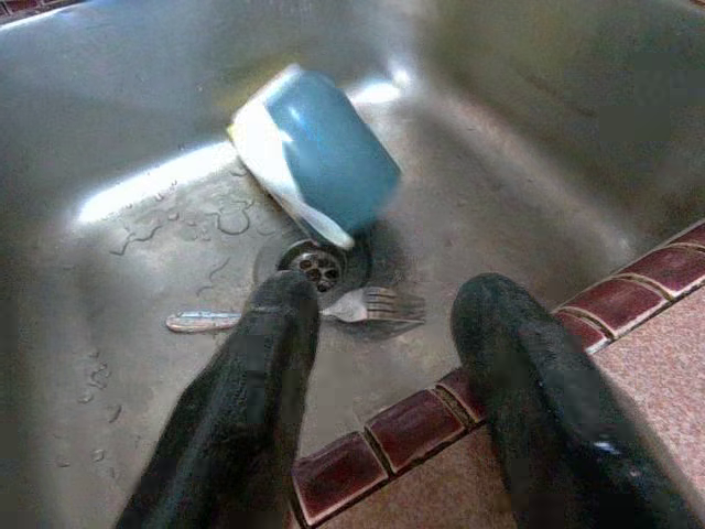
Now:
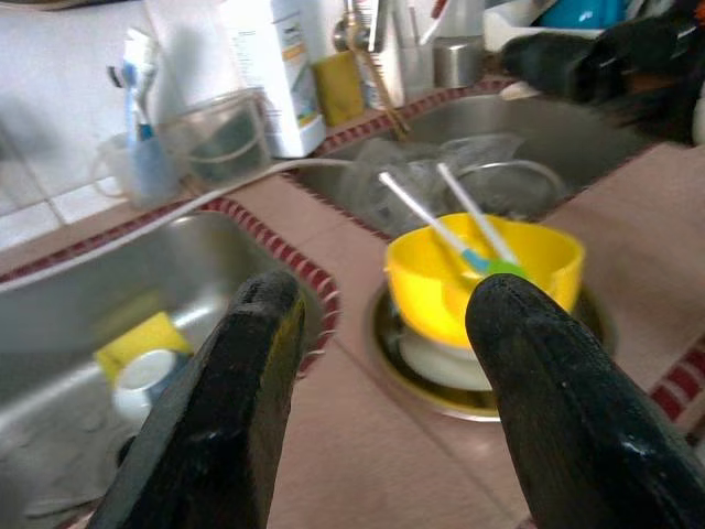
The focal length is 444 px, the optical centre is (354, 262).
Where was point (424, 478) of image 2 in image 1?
out of view
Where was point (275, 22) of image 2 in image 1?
out of view
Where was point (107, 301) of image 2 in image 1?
[257, 44]
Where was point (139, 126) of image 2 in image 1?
out of view
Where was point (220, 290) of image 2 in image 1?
[407, 62]
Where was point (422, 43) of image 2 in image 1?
out of view
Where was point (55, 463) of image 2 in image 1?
[192, 267]
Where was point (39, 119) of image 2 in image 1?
out of view
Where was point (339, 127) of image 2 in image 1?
out of view
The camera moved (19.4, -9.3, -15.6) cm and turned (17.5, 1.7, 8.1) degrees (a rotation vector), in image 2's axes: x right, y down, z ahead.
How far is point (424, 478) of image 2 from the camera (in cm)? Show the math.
Same point in image 1: out of view, so can't triangulate
Depth ≈ 23.1 cm
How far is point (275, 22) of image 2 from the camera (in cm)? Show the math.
Same point in image 1: out of view, so can't triangulate
Depth ≈ 50.3 cm
